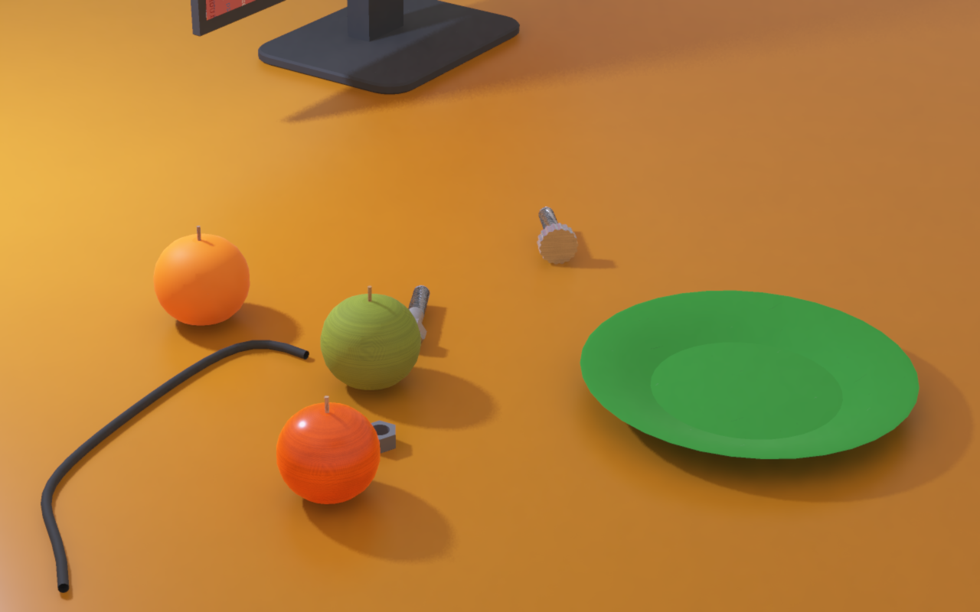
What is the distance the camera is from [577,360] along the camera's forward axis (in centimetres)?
123.4

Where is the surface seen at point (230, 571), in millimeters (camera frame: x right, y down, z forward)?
(-143, 146, 1023)

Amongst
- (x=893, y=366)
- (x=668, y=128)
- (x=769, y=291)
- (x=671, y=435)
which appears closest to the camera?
(x=671, y=435)

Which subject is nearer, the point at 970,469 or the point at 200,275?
the point at 970,469

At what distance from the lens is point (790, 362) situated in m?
1.227

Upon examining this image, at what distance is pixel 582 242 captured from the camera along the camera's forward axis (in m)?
1.391

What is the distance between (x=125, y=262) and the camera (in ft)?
4.436

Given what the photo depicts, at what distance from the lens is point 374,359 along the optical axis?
1.163 m

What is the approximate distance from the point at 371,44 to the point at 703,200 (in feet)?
1.376

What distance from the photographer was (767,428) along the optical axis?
1154 millimetres

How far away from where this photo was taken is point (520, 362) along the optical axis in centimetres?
123.1

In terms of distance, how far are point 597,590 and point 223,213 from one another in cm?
54.1

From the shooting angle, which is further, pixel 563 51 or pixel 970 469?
pixel 563 51

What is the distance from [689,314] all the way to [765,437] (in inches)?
5.70

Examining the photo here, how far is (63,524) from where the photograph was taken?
3.479ft

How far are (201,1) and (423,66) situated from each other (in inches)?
9.80

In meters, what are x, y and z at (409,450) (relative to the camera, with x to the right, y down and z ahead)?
(-0.049, 0.088, 1.134)
